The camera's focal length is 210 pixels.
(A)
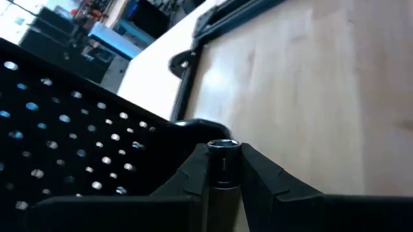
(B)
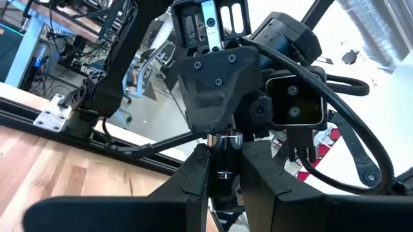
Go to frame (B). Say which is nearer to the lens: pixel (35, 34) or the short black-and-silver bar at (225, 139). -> Going with the short black-and-silver bar at (225, 139).
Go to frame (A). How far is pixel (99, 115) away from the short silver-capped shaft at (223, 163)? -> approx 16.7 cm
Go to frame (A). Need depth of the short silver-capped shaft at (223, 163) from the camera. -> Roughly 9.0 cm.
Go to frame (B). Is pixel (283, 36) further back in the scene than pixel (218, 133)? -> Yes
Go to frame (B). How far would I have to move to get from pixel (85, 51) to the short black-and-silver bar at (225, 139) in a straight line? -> Close to 338.9 cm.
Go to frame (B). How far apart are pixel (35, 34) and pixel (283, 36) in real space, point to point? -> Roughly 211.2 cm in a straight line.
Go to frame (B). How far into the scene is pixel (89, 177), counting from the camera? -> Depth: 42.1 cm.
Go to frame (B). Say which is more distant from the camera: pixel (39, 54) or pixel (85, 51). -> I'd go with pixel (85, 51).
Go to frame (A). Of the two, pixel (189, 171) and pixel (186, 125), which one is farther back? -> My answer is pixel (186, 125).
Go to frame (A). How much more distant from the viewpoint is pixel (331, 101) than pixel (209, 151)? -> Pixel (331, 101) is 11.6 cm farther back.
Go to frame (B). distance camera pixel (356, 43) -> It's about 369.0 cm away.
